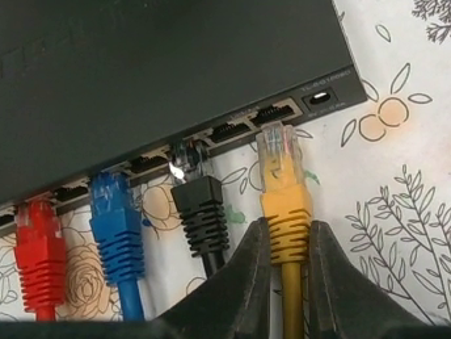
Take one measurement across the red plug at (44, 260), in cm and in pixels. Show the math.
True size ≈ 1.5 cm
Endpoints: (16, 260), (64, 260)
Apparent size = 64 - 16 = 48 px
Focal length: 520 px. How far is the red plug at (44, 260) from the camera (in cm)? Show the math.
Depth = focal length * true size / apparent size = 520 * 1.5 / 48 = 16.2 cm
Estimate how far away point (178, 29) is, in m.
0.16
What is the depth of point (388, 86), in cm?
16.2
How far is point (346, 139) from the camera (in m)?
0.16
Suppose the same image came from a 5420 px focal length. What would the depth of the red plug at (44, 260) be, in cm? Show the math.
Depth = focal length * true size / apparent size = 5420 * 1.5 / 48 = 169.4 cm
